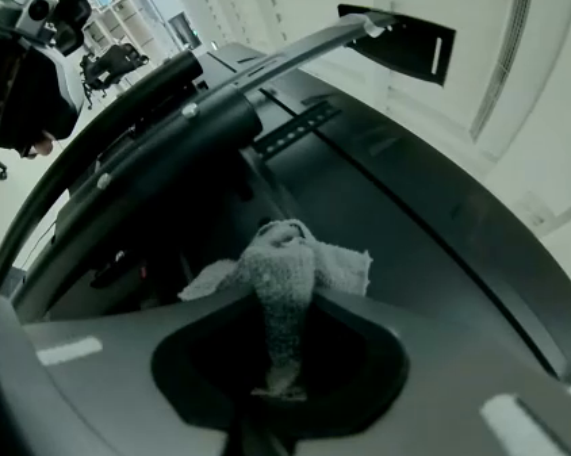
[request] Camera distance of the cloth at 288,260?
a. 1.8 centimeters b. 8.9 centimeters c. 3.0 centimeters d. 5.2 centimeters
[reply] b
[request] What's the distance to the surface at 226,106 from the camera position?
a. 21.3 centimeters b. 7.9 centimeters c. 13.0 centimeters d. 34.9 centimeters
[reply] c
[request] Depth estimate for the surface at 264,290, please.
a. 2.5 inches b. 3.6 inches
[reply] b
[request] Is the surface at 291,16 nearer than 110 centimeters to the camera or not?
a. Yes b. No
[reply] b
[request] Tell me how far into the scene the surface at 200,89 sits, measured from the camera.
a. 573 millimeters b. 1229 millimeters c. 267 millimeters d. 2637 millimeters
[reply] c
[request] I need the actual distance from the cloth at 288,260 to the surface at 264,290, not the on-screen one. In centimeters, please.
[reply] 1.7 centimeters.
